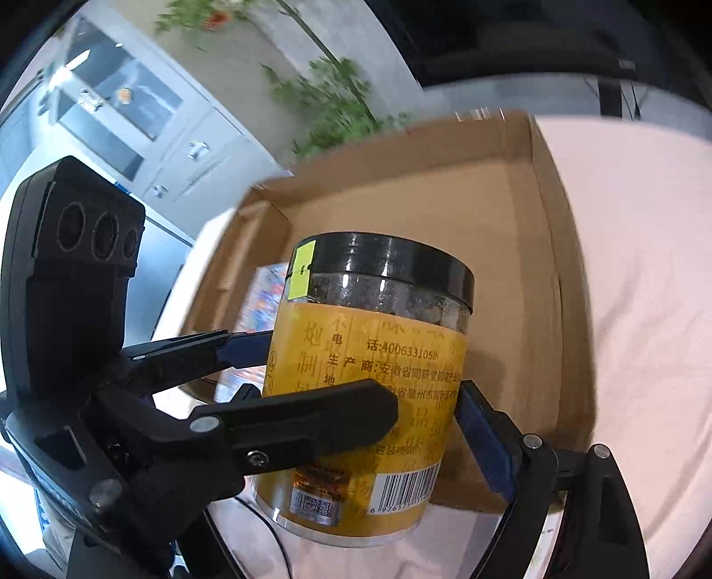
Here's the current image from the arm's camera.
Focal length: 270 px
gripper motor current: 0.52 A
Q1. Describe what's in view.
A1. A black gripper is holding a labelled jar over an open box on a pale pink surface, with a green plant and a cabinet in the background.

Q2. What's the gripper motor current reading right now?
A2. The gripper motor current is 0.52 A.

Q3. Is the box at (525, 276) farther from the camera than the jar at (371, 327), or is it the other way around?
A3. box

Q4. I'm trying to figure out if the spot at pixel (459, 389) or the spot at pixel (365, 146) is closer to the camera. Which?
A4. spot at pixel (459, 389)

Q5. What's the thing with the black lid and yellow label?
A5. A clear jar with a screw-on lid

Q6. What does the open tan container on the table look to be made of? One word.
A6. Cardboard

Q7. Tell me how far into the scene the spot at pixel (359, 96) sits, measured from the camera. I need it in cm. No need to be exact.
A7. 76

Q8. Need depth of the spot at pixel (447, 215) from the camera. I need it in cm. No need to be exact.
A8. 27

